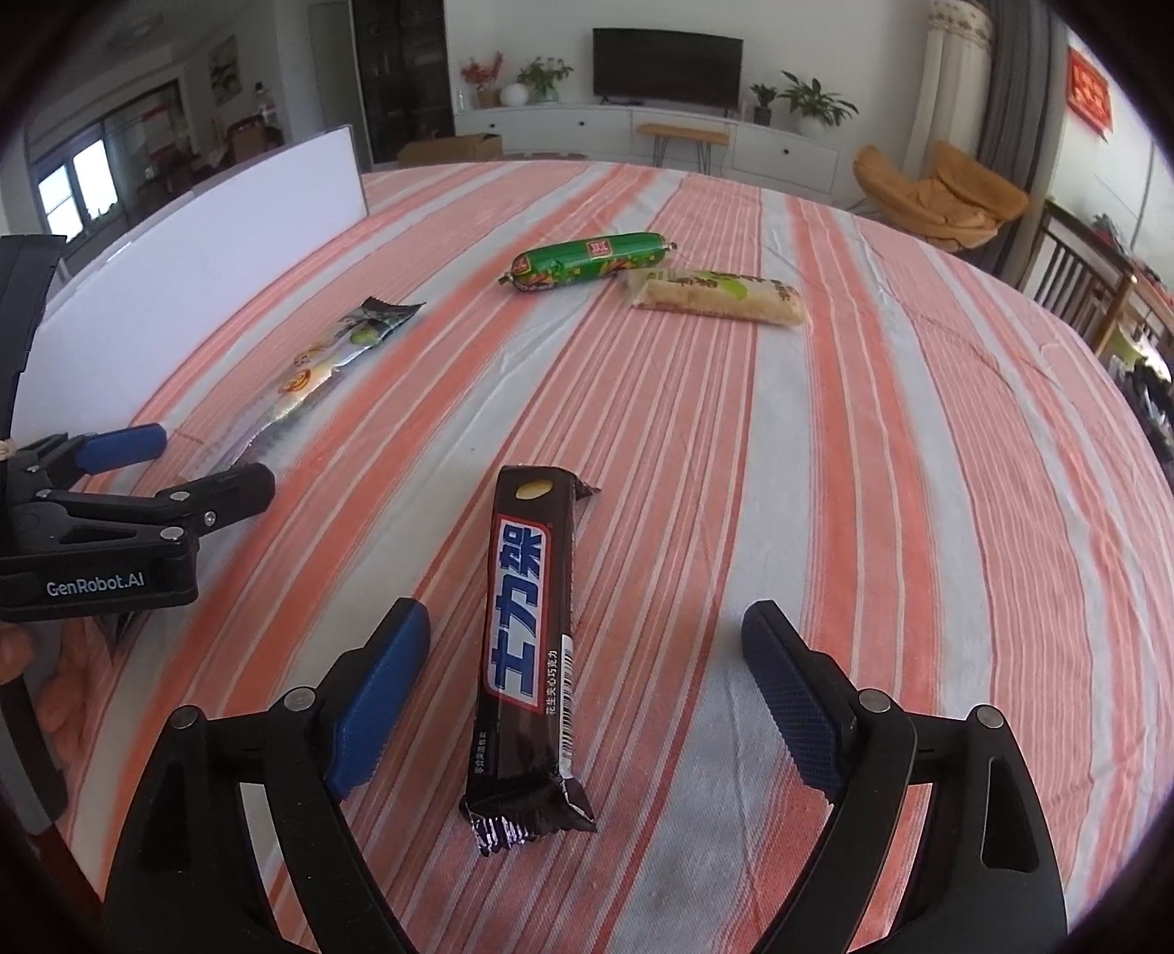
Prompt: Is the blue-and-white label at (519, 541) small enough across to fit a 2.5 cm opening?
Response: yep

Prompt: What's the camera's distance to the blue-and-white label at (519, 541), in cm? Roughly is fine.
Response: 12 cm

